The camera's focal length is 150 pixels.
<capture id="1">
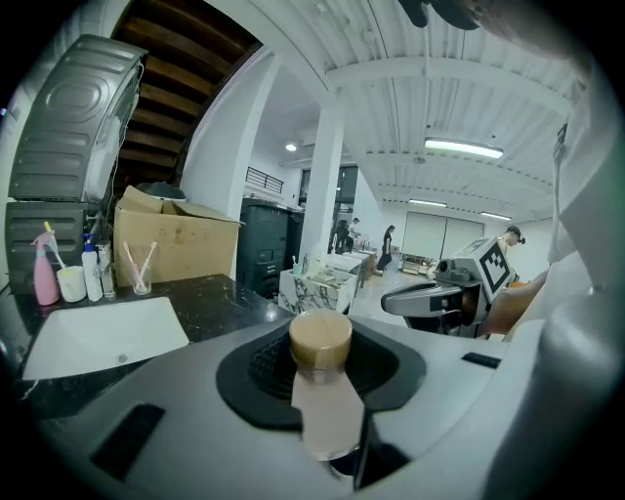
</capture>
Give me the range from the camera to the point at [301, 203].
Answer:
7371 millimeters
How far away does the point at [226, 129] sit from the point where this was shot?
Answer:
947 millimeters
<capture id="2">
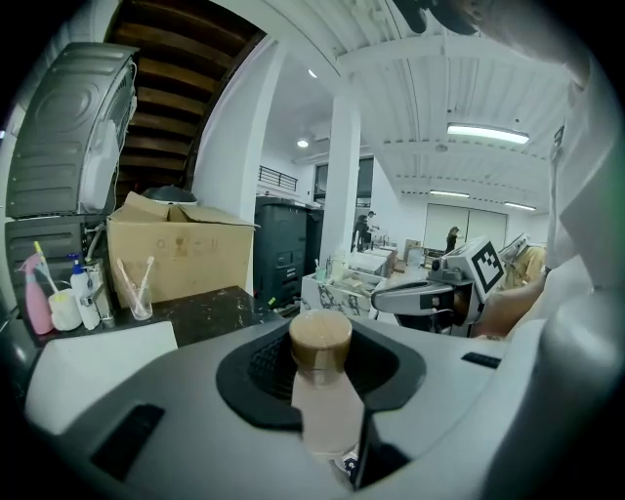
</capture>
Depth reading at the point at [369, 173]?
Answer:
5660 millimeters
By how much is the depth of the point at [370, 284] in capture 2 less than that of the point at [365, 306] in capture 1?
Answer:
1288 millimeters
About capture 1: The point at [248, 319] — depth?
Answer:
384 millimeters
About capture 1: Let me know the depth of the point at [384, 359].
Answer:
57 millimeters
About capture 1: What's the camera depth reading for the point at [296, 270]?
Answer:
1114 millimeters
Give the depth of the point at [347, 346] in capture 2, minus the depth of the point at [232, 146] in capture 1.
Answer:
-783 millimeters
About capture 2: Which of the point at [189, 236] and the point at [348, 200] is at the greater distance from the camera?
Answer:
The point at [348, 200]
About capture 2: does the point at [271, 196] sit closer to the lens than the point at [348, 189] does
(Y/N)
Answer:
Y
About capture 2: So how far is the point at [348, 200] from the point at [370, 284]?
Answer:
783 millimeters
